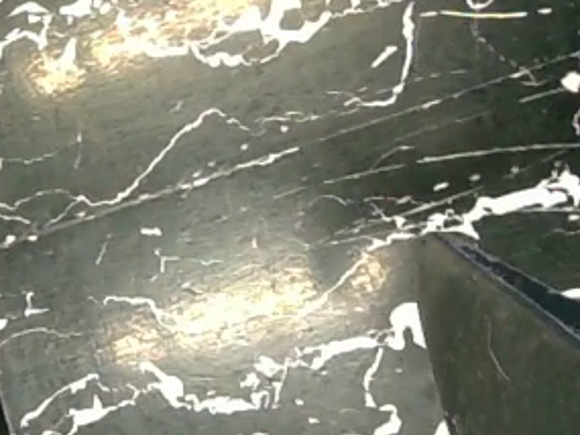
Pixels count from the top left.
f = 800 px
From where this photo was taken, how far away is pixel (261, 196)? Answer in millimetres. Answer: roughly 311 mm
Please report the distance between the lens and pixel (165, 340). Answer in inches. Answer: roughly 12.7 in
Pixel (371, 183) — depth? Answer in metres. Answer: roughly 0.302 m
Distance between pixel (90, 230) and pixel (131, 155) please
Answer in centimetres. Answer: roughly 3.6 cm
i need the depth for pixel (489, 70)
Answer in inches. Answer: roughly 11.4 in
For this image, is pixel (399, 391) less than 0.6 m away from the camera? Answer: yep
